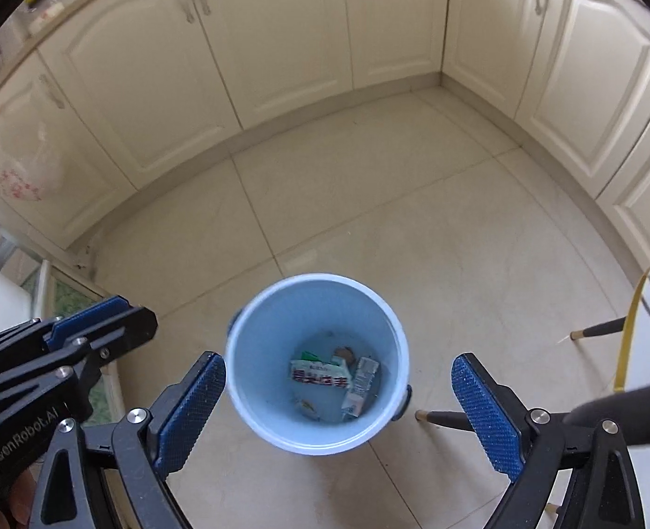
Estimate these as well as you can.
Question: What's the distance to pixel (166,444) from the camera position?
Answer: around 65 mm

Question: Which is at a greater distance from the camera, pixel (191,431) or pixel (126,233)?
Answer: pixel (126,233)

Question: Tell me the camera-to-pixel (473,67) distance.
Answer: around 775 mm

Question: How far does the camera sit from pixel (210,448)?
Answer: around 516 mm

